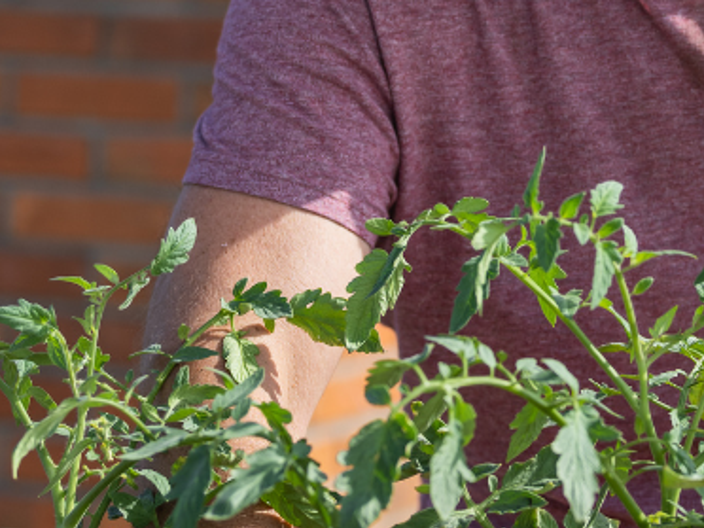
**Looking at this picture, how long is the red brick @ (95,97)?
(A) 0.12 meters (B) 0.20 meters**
(B)

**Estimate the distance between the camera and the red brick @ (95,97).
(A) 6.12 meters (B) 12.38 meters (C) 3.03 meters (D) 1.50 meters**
(C)

